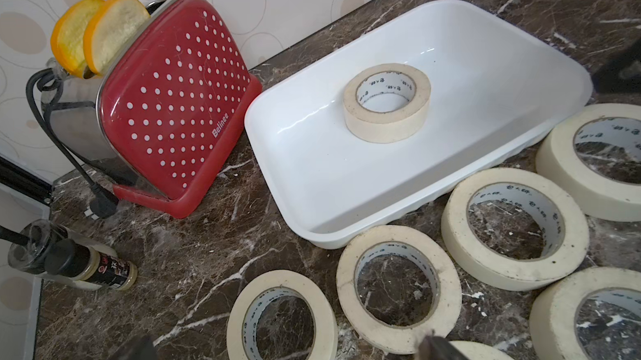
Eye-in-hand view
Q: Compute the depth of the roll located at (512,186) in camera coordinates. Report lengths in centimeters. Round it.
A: 29
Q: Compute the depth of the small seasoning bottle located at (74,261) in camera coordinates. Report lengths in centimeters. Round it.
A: 32
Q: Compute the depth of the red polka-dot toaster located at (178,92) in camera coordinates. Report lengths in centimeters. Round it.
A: 35
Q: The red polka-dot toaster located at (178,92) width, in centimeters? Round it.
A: 19
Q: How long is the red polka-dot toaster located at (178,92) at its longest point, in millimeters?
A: 305
